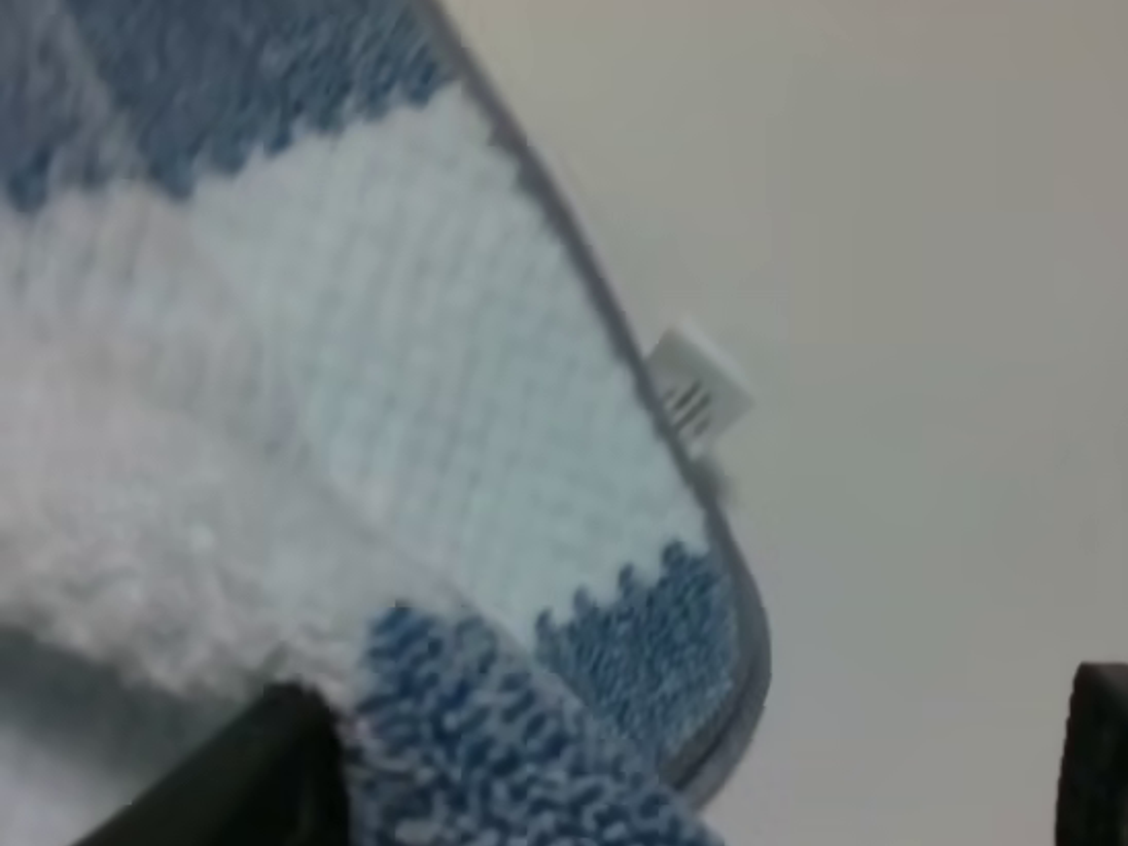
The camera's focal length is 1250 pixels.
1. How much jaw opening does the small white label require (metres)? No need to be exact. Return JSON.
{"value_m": 0.02}
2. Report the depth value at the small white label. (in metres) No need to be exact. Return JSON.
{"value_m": 0.22}
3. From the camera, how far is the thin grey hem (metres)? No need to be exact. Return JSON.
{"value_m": 0.22}
